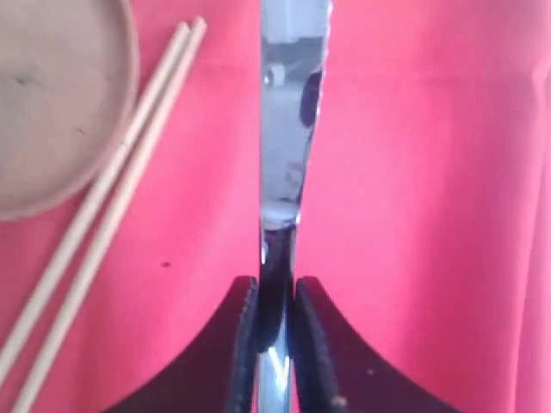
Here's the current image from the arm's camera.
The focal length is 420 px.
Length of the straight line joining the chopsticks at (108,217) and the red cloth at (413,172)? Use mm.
150 mm
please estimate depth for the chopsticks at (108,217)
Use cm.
21.0 cm
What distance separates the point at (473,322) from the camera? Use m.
0.206 m
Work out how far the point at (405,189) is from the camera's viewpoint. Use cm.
20.4 cm
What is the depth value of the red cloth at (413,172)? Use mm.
204 mm
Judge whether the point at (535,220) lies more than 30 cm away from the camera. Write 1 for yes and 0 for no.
0
